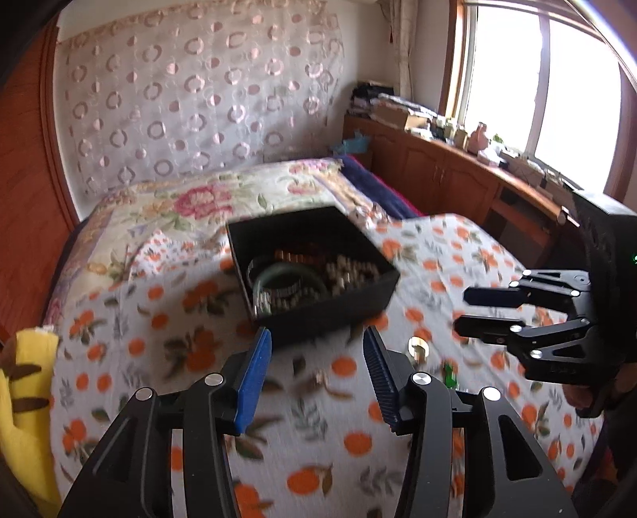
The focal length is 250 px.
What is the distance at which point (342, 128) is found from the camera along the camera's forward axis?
6.493ft

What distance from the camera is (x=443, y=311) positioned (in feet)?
0.800

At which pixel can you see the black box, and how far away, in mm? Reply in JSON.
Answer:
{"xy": [339, 315], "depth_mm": 200}

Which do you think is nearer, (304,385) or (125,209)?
(304,385)

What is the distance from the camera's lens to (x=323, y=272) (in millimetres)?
251

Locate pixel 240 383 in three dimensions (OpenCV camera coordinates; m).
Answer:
(-0.025, 0.036, 0.071)

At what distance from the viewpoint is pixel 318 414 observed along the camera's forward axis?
16.2cm

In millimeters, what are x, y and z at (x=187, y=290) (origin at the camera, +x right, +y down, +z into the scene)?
(-142, 21, 239)

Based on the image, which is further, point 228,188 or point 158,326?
point 228,188

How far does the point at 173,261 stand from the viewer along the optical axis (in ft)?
2.067

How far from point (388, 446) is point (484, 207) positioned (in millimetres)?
1370

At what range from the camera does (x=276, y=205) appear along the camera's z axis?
928 millimetres

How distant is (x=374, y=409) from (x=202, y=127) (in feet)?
6.615

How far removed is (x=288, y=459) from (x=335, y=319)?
0.119 meters

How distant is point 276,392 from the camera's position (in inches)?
6.81

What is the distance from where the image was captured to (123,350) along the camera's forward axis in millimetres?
174

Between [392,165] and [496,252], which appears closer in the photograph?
[496,252]

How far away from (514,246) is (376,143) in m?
1.288
